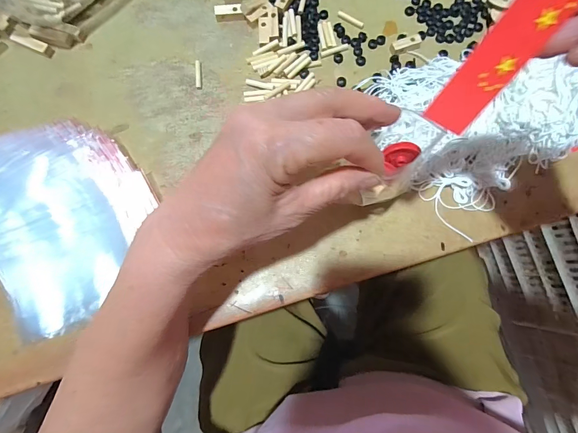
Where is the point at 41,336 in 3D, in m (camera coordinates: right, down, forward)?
(-0.210, 0.102, 0.276)

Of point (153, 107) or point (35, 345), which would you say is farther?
point (153, 107)

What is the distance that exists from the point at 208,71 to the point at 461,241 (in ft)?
0.98

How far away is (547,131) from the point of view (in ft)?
0.97

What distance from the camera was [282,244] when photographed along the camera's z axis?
298 millimetres

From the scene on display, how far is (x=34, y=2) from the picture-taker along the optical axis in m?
0.32

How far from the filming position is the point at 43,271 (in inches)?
11.41

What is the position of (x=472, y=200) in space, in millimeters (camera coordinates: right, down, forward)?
(172, -15, 305)

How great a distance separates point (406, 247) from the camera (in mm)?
297

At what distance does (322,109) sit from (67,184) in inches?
9.84

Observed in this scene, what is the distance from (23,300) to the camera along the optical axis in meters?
0.28

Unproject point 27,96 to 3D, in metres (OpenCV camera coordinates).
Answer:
(-0.262, -0.120, 0.325)

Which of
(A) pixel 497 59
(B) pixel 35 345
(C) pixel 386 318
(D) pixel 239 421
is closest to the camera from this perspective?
(A) pixel 497 59

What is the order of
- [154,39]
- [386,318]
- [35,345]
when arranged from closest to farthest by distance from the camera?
[35,345]
[154,39]
[386,318]

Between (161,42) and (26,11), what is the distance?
0.12 metres

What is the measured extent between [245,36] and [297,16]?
5.9cm

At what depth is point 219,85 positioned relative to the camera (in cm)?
33.4

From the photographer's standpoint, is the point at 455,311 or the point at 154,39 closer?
the point at 154,39

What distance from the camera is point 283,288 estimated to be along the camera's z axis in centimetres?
28.9

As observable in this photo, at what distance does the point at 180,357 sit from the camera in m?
0.25

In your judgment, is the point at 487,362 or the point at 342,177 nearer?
the point at 342,177

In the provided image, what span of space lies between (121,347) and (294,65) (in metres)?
0.29

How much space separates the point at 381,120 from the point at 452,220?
0.511ft
